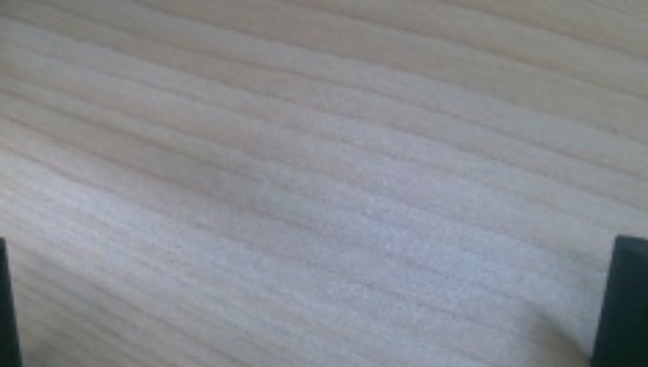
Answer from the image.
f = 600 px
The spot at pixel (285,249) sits 13 centimetres from the camera.
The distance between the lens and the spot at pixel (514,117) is 16 centimetres.
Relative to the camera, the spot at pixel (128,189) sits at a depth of 14 centimetres.
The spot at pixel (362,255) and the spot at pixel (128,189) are 6 centimetres apart.
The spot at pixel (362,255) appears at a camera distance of 14 centimetres.
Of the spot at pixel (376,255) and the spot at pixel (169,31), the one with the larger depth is the spot at pixel (169,31).
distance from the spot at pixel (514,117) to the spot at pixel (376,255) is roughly 5 centimetres
